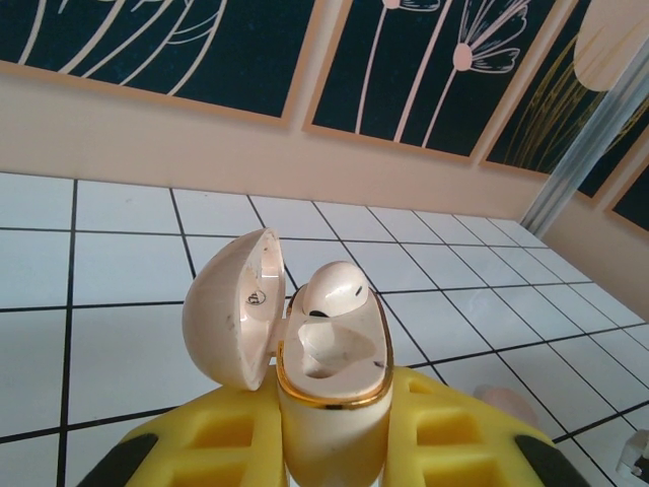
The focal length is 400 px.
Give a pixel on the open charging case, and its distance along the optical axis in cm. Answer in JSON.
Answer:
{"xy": [336, 391], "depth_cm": 6.7}

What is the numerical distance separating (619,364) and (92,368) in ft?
1.92

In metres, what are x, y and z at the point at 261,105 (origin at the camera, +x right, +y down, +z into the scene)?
(-0.073, -0.168, 0.477)

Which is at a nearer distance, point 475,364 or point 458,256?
point 475,364

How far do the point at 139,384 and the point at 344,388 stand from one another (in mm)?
250

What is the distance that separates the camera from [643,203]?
708mm

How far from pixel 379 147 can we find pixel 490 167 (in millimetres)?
254

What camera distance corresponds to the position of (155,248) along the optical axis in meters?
0.39

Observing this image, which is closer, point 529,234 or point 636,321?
point 636,321

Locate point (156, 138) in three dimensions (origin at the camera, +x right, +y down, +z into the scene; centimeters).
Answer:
(-18.7, -12.1, 45.1)

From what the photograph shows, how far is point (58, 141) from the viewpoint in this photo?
0.41 meters

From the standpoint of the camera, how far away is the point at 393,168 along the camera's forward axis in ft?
2.04

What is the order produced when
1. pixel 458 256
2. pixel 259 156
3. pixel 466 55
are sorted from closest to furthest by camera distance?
pixel 259 156 < pixel 466 55 < pixel 458 256

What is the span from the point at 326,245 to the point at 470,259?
9.78 inches

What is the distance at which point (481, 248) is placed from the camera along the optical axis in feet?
2.19

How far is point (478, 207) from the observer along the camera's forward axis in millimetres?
773

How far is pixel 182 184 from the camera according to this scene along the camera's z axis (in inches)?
19.51

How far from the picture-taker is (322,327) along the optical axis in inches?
3.30
